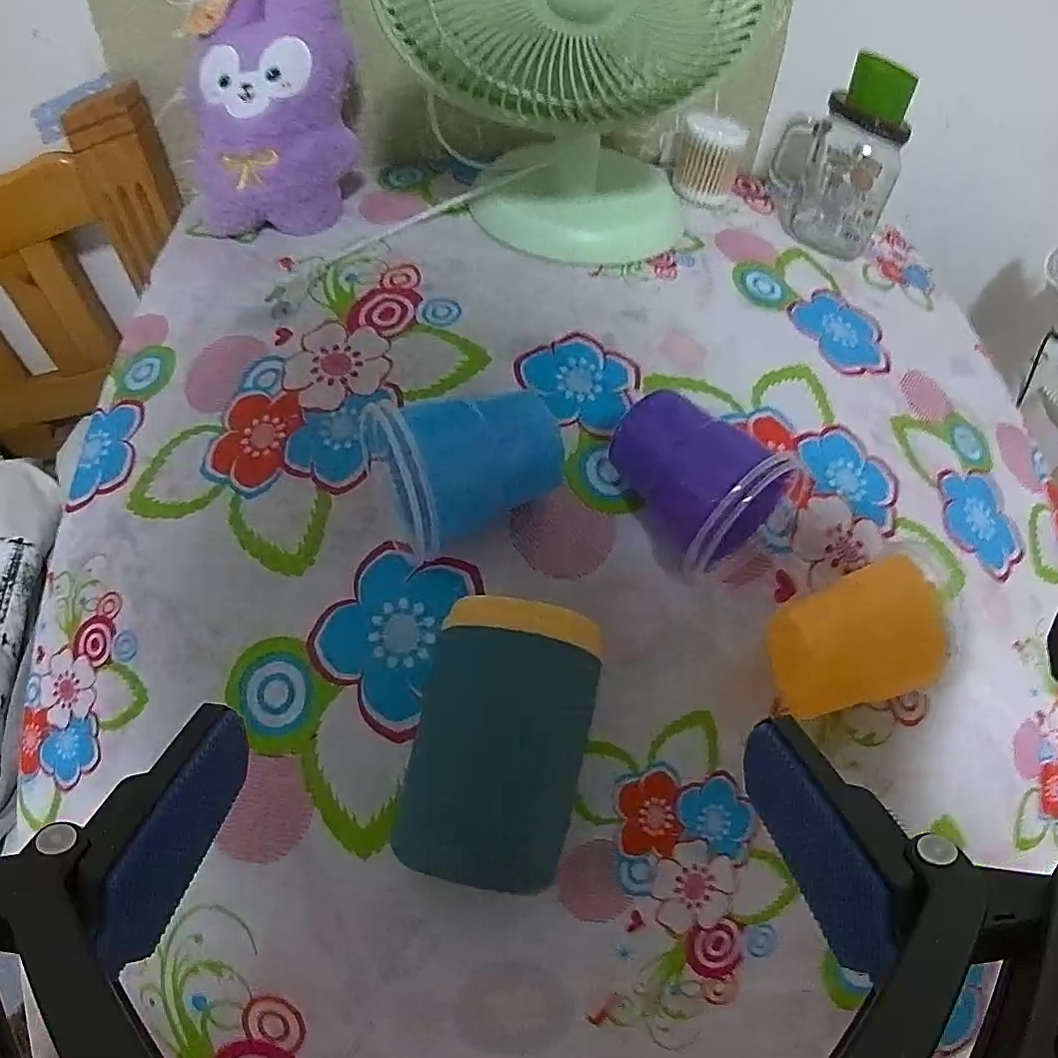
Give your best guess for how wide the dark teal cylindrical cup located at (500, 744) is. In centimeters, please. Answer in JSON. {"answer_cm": 6.4}
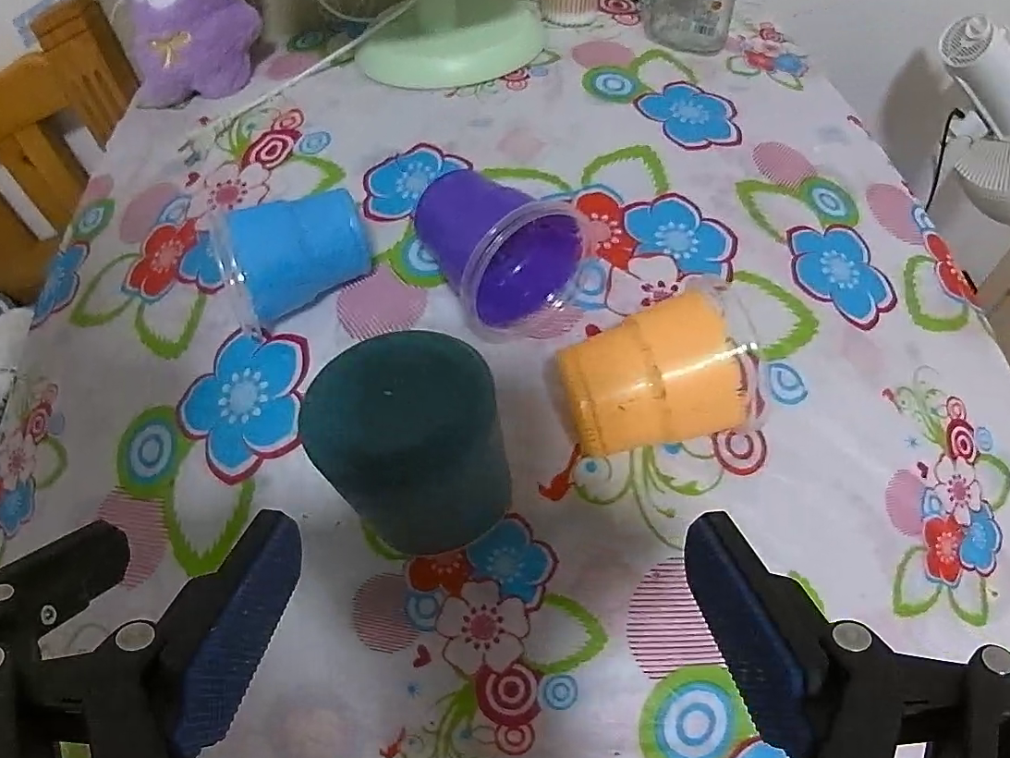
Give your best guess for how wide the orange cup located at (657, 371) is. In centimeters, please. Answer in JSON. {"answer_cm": 6.0}
